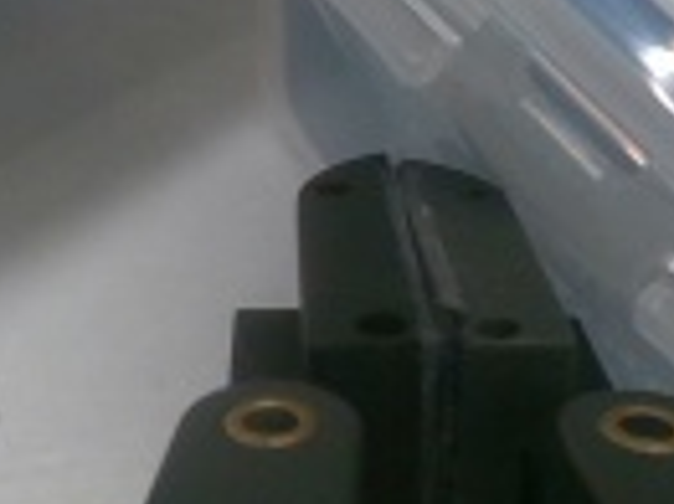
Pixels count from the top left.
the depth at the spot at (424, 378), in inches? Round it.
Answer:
Somewhere near 3 inches.
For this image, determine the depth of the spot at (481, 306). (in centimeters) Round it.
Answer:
Its depth is about 9 centimeters.
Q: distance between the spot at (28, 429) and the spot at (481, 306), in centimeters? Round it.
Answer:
I'd say 7 centimeters.
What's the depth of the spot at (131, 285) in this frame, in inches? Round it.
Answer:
6 inches or so.
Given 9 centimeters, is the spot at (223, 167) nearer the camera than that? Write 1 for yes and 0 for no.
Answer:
0
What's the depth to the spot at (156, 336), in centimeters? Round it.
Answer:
14 centimeters or so.
